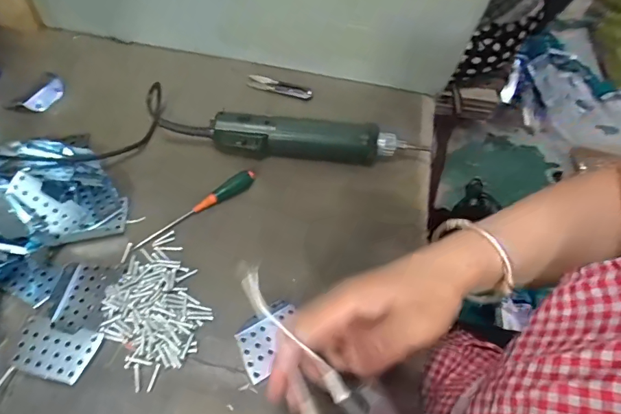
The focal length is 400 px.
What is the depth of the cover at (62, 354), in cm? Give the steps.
Edges: (20, 335), (91, 360)
True size across the view ≈ 6.4 cm
Size in the image = √((91 − 20)² + (360 − 335)²) = 75 px
Depth = focal length × true size ÷ size in the image = 400 × 6.4 ÷ 75 = 34.1 cm
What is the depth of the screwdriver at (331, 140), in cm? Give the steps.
Edges: (211, 132), (427, 150)
True size across the view ≈ 24.8 cm
Size in the image = √((427 − 211)² + (150 − 132)²) = 217 px
Depth = focal length × true size ÷ size in the image = 400 × 24.8 ÷ 217 = 45.7 cm
